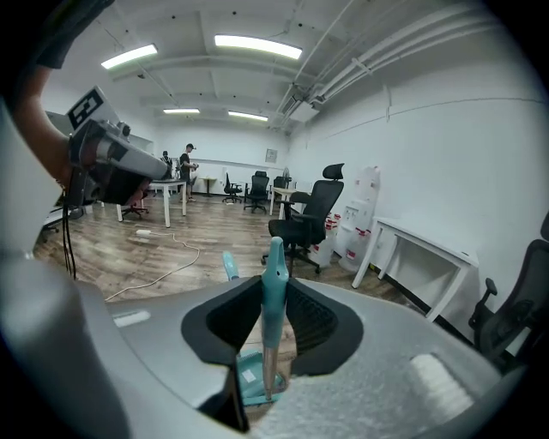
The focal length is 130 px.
From this vantage point, how far off is the point at (267, 129)? Round it.
15 feet
camera to the point at (271, 151) distance pls
Round it.
16 feet
How far does the camera sit from the point at (331, 152)? Round it.
8 feet
Find the depth of the point at (188, 200). Round it.
12 feet
Is it the point at (344, 255) or the point at (341, 219) that's closer to the camera?
the point at (344, 255)
Range to the point at (196, 210)? Round it.
10 feet
Kindly provide the distance between the point at (267, 129) and the point at (188, 200). Round it.
13 feet
